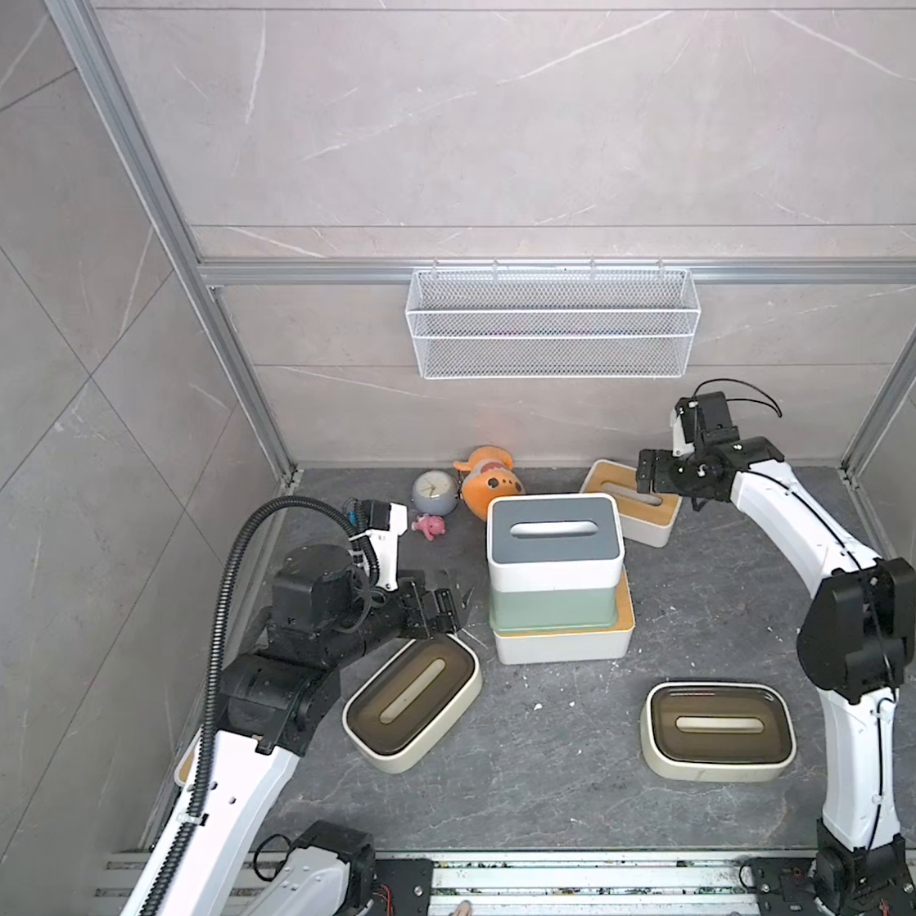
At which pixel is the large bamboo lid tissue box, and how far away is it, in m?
(568, 644), 0.913 m
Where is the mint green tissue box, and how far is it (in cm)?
(514, 610), 86.0 cm
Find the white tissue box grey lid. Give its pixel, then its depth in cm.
(557, 539), 79.9 cm
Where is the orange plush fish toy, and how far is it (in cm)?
(488, 474), 108.2 cm
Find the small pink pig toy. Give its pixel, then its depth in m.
(432, 526), 1.101 m
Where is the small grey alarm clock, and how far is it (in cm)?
(435, 491), 113.3 cm
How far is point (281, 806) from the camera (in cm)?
82.0
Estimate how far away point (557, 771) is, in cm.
84.9
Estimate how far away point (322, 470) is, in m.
1.240
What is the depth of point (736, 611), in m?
1.020
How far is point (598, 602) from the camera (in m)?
0.846
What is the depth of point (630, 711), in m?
0.905
